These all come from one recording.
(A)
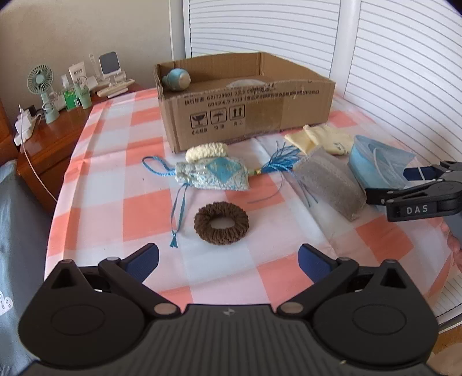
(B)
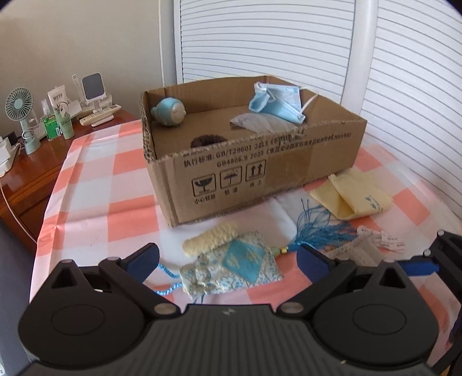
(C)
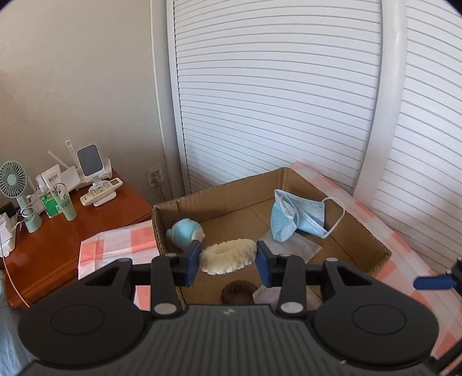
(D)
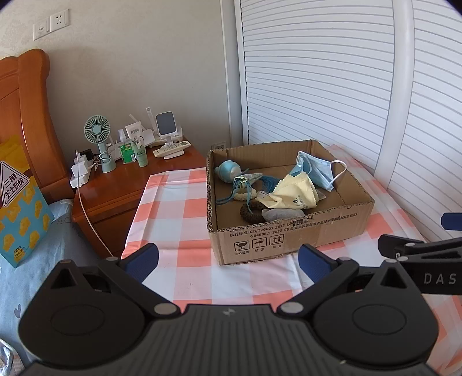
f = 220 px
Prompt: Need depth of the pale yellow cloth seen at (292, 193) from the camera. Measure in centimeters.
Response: around 37.1 cm

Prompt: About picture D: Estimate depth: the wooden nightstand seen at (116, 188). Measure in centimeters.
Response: around 61.4 cm

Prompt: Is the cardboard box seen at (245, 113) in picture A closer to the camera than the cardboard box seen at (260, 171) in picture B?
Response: no

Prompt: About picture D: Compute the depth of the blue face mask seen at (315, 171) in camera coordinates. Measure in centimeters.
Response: around 40.6 cm

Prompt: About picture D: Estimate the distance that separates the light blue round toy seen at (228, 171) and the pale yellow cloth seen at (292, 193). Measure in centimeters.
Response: around 13.3 cm

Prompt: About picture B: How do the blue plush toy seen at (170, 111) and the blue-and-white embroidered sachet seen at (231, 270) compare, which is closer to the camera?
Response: the blue-and-white embroidered sachet

